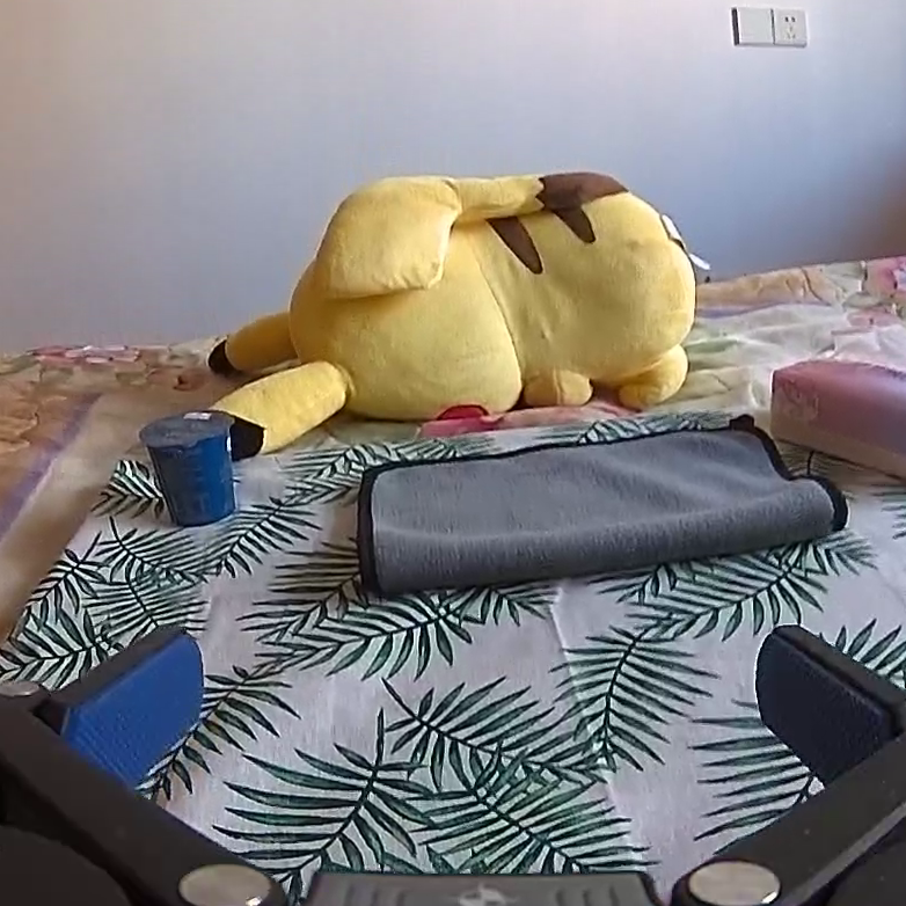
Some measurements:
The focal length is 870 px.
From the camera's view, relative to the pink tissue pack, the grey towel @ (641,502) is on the left.
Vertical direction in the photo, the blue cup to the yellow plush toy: up.
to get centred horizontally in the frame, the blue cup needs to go right.
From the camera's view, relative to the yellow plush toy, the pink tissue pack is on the right.
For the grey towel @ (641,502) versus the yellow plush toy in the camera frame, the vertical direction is down.
